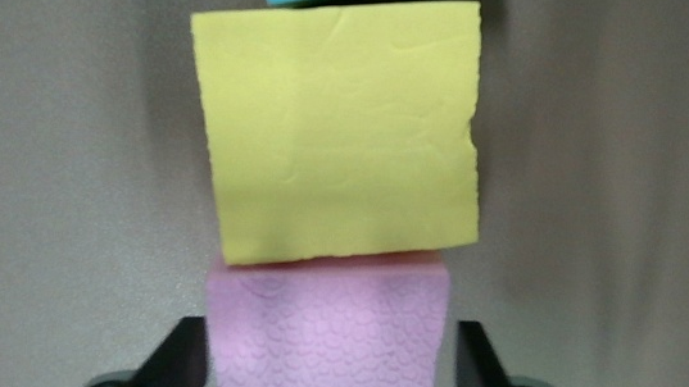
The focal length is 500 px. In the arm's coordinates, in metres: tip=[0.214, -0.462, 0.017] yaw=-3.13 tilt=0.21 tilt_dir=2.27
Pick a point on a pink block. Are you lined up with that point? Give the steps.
Pink block: at (322, 367)
Where the gripper would land: (332, 353)
Offset right in the picture ≈ -0.004 m
Offset up in the picture ≈ 0.020 m (as if seen from straight overhead; perspective puts the point's pixel below the landing spot)
Picture right, in the arm's axes = (cos(yaw), sin(yaw)) = (cos(-3.13), sin(-3.13)) = (-1.000, -0.012)
Picture up, in the arm's axes = (-sin(yaw), cos(yaw)) = (0.012, -1.000)
Move = offset right * picture right + offset up * picture up = -0.004 * (-1.000, -0.012) + 0.020 * (0.012, -1.000) = (0.004, -0.020) m
New position = tip + move = (0.214, -0.462) + (0.004, -0.020) = (0.218, -0.482) m
Distance to move = sqrt(0.004^2 + (-0.020)^2) = 0.02040 m
Lined up (within 0.02 m)? 0.02040 >= 0.02, so no
